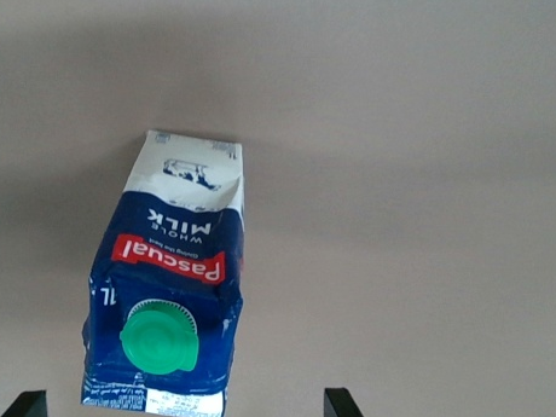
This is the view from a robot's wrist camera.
Tell me how wide the milk is. In cm, please. Round it.
Answer: 7 cm.
the depth at the milk in cm? Round it.
Answer: 21 cm.
